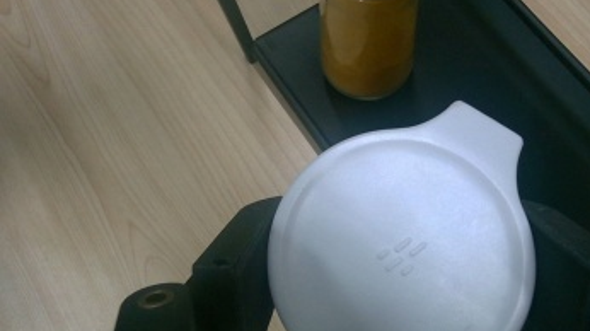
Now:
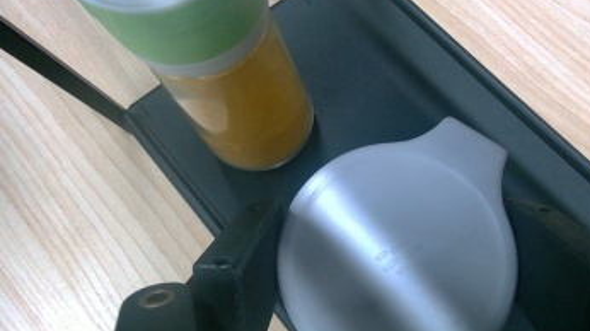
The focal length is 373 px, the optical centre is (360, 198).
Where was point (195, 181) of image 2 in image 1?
[306, 106]
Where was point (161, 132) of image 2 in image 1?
[280, 63]
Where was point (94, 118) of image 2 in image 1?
[221, 49]
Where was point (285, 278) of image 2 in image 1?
on the gripper
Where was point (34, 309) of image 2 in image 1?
[169, 193]
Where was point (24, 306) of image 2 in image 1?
[161, 190]
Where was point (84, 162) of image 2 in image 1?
[211, 83]
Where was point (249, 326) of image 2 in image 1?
on the gripper
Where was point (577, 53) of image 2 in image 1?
out of view
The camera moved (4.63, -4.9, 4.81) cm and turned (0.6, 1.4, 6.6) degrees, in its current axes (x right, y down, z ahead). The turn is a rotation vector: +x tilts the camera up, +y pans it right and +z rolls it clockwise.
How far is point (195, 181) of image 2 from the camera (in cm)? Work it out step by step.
In image 1: (306, 106)
Lens distortion: small
Without the rotation = (306, 106) rotated by (-0.6, -1.4, -6.6) degrees = (287, 117)
Shift in x = 287 - 195 = 92 px
Pixels from centre = 287 - 360 = -73 px
Depth = (focal length × move right - pixels from centre × move ahead) / shift = (373 × 4.63 - (-73) × 4.81) / 92 = (1726.99 - (-351.13)) / 92 = 2078.12 / 92 = 22.6 cm
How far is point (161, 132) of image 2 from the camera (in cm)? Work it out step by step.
In image 1: (280, 63)
Lens distortion: small
Without the rotation = (280, 63) rotated by (-0.6, -1.4, -6.6) degrees = (256, 77)
Shift in x = 256 - 161 = 95 px
Pixels from centre = 256 - 360 = -104 px
Depth = (focal length × move right - pixels from centre × move ahead) / shift = (373 × 4.63 - (-104) × 4.81) / 95 = (1726.99 - (-500.24)) / 95 = 2227.23 / 95 = 23.4 cm
